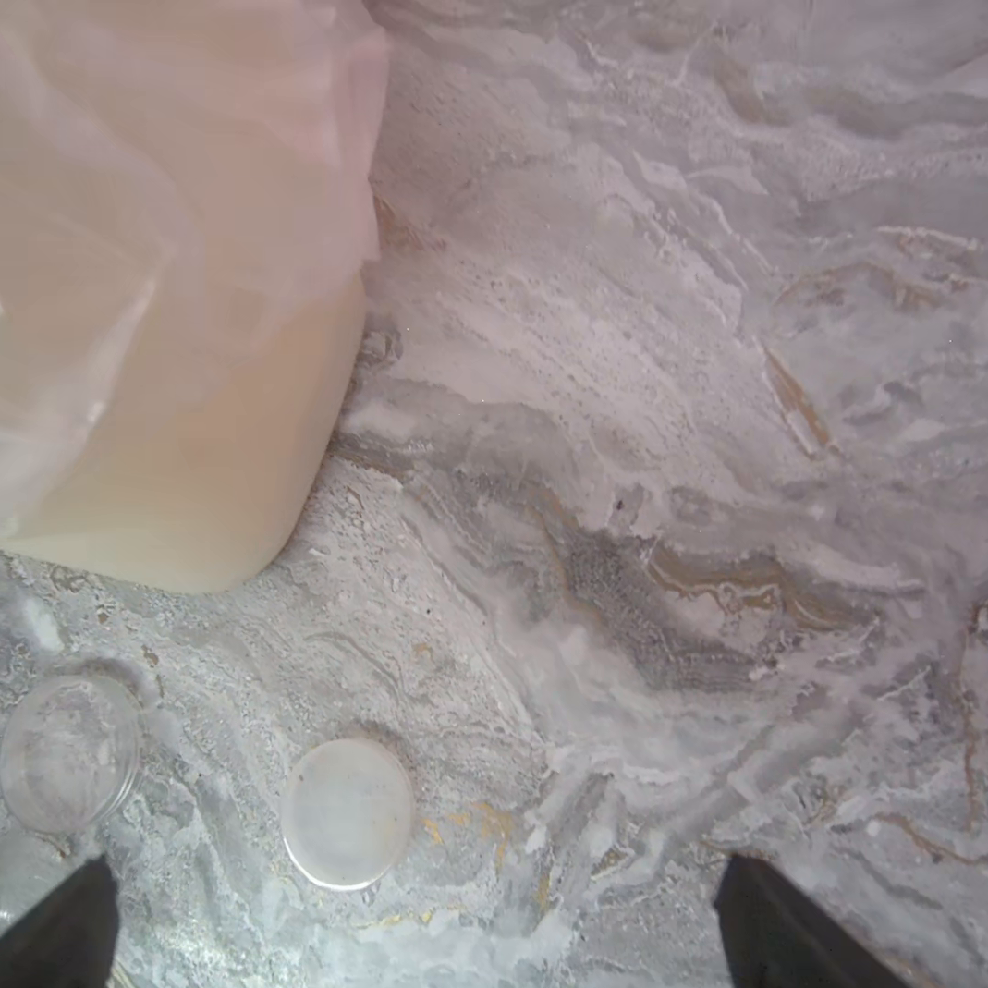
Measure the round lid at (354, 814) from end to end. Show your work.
Actual size ≈ 5.8 cm
Edge pixels: (281, 814), (412, 814)
Size in the image = 412 - 281 = 131 px
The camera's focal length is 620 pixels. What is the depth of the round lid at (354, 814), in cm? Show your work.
Distance = focal length · actual size / size in the image = 620 · 5.8 / 131 = 27.5 cm
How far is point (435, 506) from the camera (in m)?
0.291
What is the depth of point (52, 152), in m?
0.087
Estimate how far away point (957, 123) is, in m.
0.290
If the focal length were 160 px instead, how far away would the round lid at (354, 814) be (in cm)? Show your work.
Distance = focal length · actual size / size in the image = 160 · 5.8 / 131 = 7.1 cm
